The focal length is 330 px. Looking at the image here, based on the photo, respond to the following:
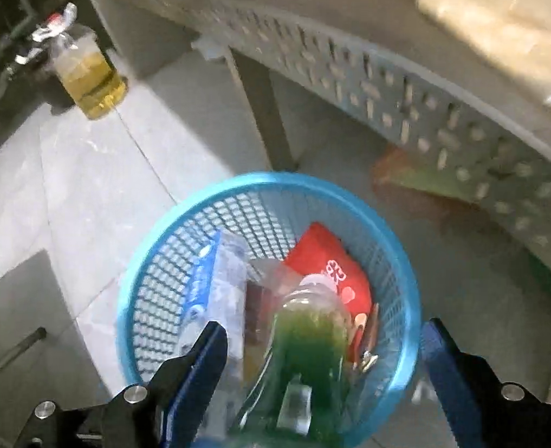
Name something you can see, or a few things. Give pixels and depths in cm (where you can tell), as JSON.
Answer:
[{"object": "green bottle", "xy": [303, 364]}, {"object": "red packet", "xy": [336, 275], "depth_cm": 31.9}]

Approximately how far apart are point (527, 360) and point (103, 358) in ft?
2.26

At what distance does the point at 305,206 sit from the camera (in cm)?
35.3

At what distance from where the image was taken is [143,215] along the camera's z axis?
654 mm

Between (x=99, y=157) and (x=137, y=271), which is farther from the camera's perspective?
(x=99, y=157)

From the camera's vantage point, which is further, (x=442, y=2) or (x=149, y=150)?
(x=149, y=150)

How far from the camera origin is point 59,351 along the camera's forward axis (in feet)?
1.75

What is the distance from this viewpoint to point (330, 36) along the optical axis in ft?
0.60

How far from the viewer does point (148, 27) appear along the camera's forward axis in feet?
2.62

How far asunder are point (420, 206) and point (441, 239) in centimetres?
6.7

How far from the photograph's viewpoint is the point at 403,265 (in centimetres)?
25.3

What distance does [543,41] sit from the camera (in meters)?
0.10

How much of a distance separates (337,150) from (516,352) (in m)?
0.46

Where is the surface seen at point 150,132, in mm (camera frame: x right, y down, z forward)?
(-329, -236, 802)

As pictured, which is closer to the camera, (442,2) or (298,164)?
(442,2)

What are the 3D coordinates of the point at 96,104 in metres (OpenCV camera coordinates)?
(-0.557, -0.364, 0.868)

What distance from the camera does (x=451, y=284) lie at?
425mm

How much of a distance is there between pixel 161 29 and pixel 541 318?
3.705 feet
